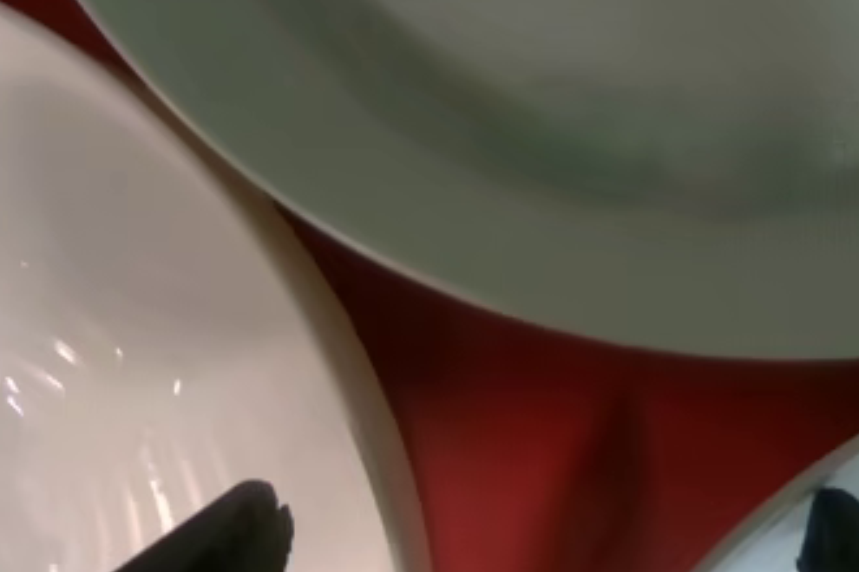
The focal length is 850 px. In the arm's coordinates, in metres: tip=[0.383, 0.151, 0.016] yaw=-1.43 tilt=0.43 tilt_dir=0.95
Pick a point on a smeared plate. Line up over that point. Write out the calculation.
Smeared plate: pixel (32, 339)
Spot straight below the gripper: (594, 440)
Gap right in the image ≈ -0.104 m
Gap up in the image ≈ 0.006 m
Image right, in the arm's axes = (cos(yaw), sin(yaw)) = (cos(-1.43), sin(-1.43)) = (0.140, -0.990)
Image up, in the arm's axes = (-sin(yaw), cos(yaw)) = (0.990, 0.140)
Move = gap right · image right + gap up · image up = -0.104 · (0.140, -0.990) + 0.006 · (0.990, 0.140) = (-0.009, 0.104) m
Target = tip + move = (0.383, 0.151) + (-0.009, 0.104) = (0.374, 0.255) m
Distance to move = √((-0.009)² + 0.104²) = 0.104 m
Lined up before moving (within 0.02 m)? 0.104 ≥ 0.02, so no
